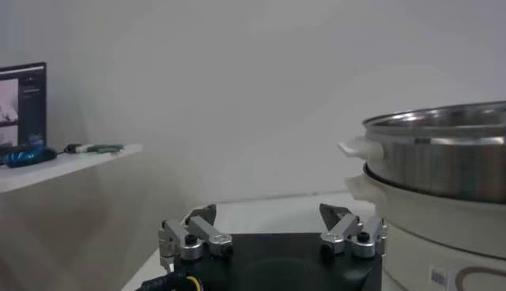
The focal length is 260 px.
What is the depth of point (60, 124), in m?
0.780
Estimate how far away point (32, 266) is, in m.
0.867
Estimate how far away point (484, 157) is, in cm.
23.2
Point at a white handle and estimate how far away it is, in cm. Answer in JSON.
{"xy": [364, 149], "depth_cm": 33.7}
